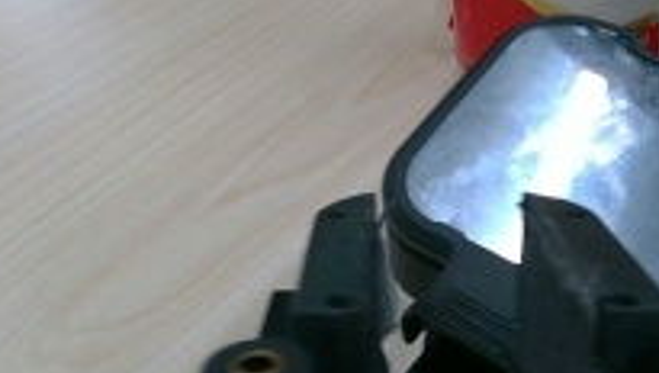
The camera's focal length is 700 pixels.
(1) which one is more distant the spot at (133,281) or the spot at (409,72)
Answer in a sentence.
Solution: Of the spot at (133,281) and the spot at (409,72), the one with the larger depth is the spot at (409,72).
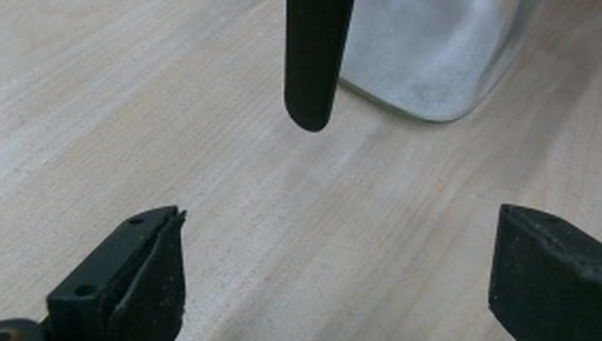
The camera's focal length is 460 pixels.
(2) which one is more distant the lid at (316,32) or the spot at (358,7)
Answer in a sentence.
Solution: Of the lid at (316,32) and the spot at (358,7), the one with the larger depth is the spot at (358,7).
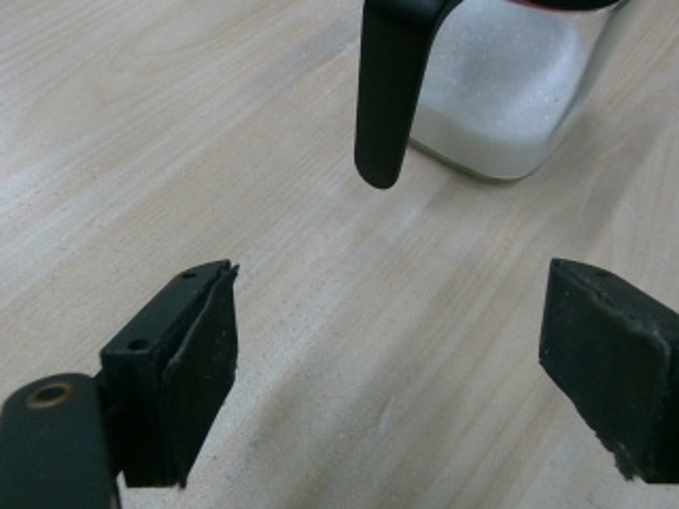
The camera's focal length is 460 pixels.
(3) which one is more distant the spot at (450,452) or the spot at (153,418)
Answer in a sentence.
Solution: Of the spot at (450,452) and the spot at (153,418), the one with the larger depth is the spot at (450,452).
